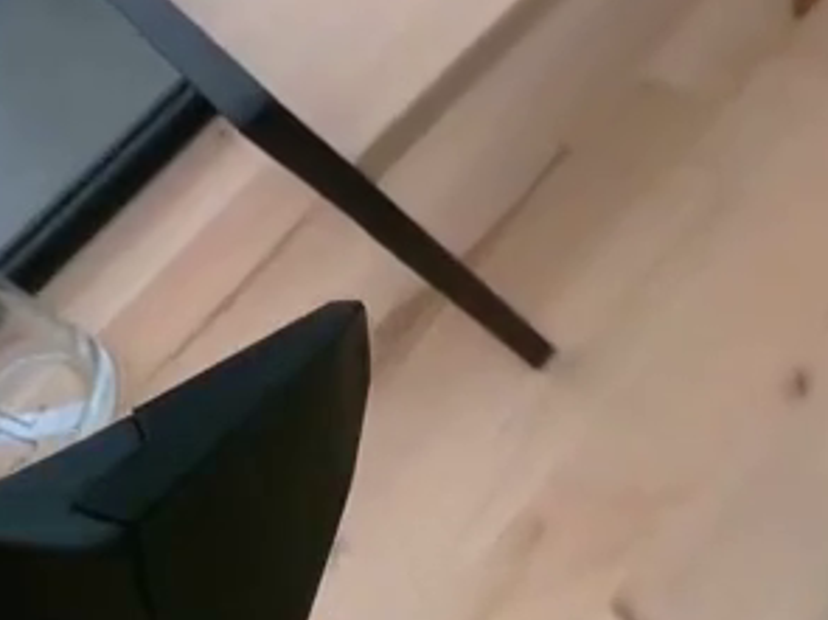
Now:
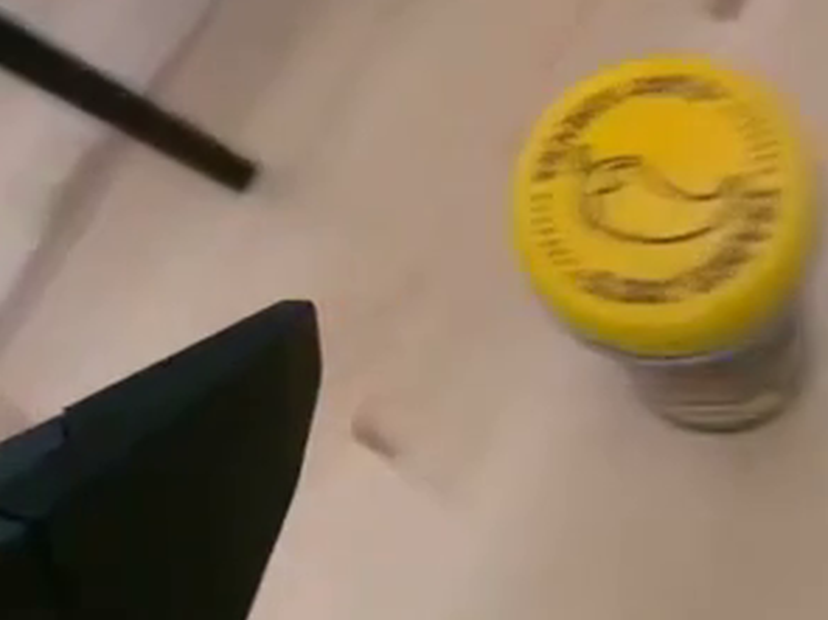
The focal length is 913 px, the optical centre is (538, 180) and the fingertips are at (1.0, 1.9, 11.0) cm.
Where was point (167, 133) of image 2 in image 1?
[475, 299]
